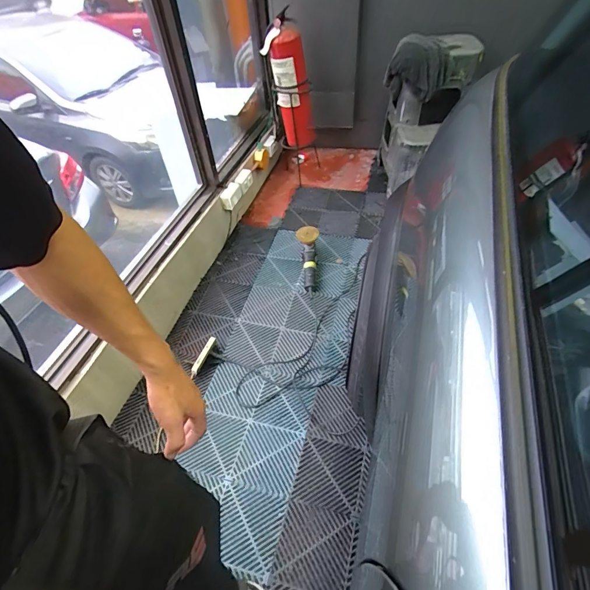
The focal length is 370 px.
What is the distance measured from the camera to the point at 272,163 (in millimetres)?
2345

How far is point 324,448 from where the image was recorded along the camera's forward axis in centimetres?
116.9

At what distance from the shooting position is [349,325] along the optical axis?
4.793ft

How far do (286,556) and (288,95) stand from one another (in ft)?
6.312

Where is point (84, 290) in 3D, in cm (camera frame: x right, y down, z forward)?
(-21.5, -0.4, 37.8)

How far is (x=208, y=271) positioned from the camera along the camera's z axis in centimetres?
170.9

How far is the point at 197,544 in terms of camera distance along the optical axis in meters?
0.478

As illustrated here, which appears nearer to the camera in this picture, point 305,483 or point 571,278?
point 305,483

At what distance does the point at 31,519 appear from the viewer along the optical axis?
277 mm

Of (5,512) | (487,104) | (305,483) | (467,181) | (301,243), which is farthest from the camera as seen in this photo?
(301,243)

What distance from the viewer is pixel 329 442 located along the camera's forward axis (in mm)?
1182

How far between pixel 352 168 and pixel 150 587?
2170mm

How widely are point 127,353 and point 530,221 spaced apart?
1.585 meters

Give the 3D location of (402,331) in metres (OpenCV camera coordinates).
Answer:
(0.485, 0.164, 1.667)

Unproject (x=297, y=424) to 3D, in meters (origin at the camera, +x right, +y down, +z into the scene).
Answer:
(0.007, 0.431, 1.229)

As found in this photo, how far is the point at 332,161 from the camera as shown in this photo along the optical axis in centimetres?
244.1

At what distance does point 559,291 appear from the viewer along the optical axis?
1353mm

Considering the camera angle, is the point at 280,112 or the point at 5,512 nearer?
the point at 5,512

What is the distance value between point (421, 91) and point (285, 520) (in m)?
1.767

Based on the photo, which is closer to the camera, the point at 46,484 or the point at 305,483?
the point at 46,484

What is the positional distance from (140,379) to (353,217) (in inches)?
49.10

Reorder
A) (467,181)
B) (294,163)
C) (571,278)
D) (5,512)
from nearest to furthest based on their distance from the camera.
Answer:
1. (5,512)
2. (571,278)
3. (467,181)
4. (294,163)

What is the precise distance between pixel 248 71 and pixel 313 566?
2312 mm
